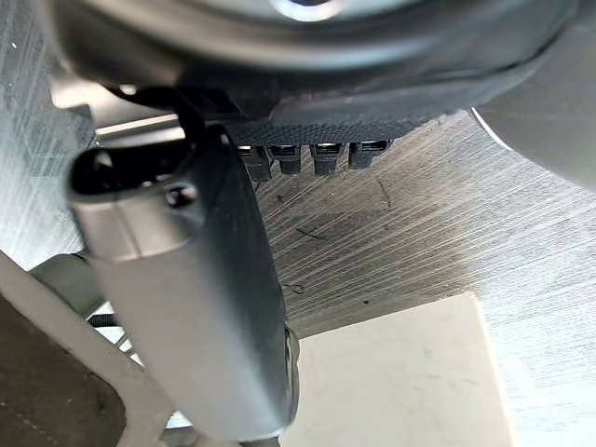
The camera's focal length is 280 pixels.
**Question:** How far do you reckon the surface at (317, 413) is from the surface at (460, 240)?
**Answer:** About 59.0 cm

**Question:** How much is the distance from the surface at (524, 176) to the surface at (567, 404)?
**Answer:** About 84.9 cm

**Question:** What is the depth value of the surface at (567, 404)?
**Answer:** About 89.6 cm

